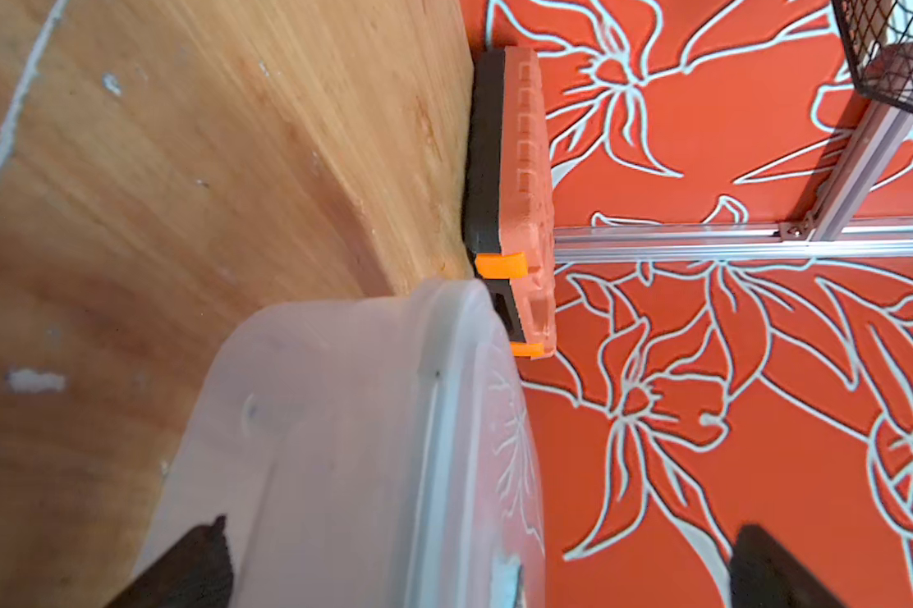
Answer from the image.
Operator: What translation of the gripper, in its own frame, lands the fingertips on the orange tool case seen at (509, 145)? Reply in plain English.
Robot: In the end effector's own frame, reaching the orange tool case seen at (509, 145) takes a move of 3.0 cm right, 4.5 cm down and 35.5 cm forward.
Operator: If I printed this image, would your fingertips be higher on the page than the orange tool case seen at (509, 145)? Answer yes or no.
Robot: No.
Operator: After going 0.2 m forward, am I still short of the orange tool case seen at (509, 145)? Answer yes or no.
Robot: yes
